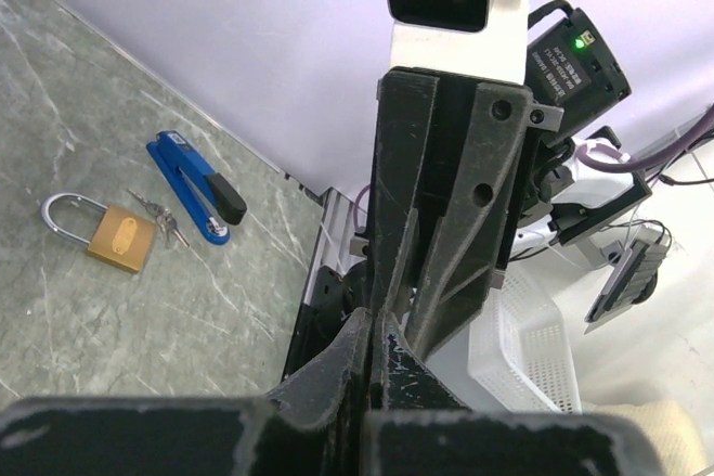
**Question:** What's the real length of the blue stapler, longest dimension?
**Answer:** 139 millimeters

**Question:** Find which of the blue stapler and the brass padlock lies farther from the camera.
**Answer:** The blue stapler

